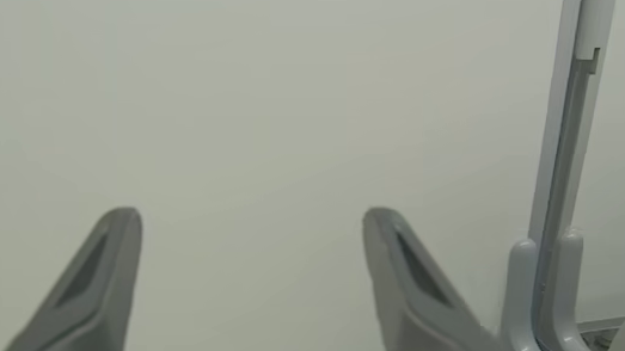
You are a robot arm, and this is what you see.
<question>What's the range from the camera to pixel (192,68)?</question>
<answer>The distance from the camera to pixel (192,68) is 24.2 inches.</answer>
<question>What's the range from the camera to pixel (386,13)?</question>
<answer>The distance from the camera to pixel (386,13) is 26.2 inches.</answer>
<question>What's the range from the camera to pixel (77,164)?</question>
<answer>The distance from the camera to pixel (77,164) is 23.9 inches.</answer>
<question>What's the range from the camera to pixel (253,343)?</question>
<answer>The distance from the camera to pixel (253,343) is 29.6 inches.</answer>
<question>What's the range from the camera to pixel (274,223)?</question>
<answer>The distance from the camera to pixel (274,223) is 27.8 inches.</answer>
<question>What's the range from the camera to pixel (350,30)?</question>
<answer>The distance from the camera to pixel (350,30) is 25.9 inches.</answer>
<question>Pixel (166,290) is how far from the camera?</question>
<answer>Pixel (166,290) lies at roughly 27.1 inches from the camera.</answer>
